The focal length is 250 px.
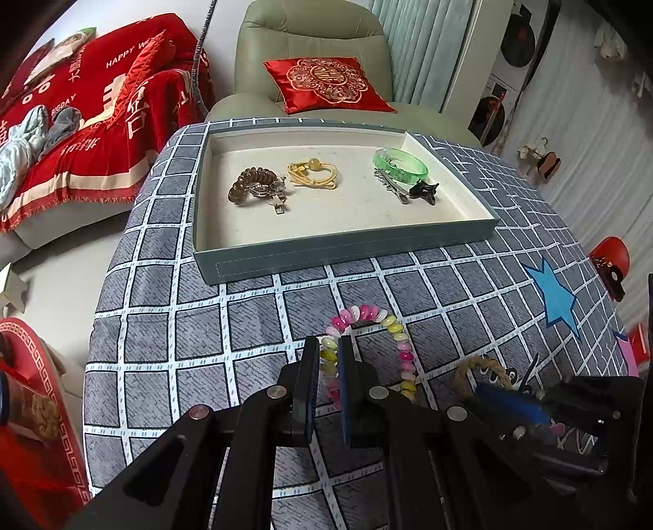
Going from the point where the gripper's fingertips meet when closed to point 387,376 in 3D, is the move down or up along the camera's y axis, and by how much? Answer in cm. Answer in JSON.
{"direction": "down", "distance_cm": 2.5}

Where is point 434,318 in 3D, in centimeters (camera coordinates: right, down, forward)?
(7.8, 2.9, 17.5)

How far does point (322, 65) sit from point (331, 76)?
8.2cm

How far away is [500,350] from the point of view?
167 mm

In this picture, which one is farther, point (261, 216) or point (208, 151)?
point (208, 151)

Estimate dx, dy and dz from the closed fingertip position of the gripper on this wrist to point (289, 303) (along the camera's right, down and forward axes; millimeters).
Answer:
(-26, -18, 35)

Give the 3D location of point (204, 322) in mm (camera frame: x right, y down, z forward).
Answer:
(-81, 28, 147)

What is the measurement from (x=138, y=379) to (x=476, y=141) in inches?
43.49

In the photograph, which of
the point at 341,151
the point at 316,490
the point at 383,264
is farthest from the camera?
the point at 341,151

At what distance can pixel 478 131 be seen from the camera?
1.26 m

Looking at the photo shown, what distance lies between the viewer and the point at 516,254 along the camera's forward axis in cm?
24.9

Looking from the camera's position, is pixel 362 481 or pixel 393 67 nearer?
pixel 362 481

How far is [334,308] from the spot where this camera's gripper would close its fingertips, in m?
0.04

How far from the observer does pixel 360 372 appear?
93mm

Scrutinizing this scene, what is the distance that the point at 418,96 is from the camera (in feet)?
3.15

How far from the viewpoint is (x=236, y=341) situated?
14.5 centimetres

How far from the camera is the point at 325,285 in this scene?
17.8 cm

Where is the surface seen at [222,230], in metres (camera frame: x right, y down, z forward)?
(-0.087, -0.040, 0.190)

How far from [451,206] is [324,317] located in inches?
8.61

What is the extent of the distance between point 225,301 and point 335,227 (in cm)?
10.8

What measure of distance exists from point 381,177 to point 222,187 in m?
0.17

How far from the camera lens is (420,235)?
19.4cm

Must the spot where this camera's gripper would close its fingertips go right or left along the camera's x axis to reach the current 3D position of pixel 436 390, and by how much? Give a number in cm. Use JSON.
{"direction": "right", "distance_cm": 7.0}

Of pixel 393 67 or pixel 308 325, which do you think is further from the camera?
pixel 393 67

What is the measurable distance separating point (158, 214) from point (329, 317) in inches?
7.21

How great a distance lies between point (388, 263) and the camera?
20.0cm

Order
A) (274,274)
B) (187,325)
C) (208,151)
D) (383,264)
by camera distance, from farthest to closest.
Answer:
(208,151) → (383,264) → (274,274) → (187,325)
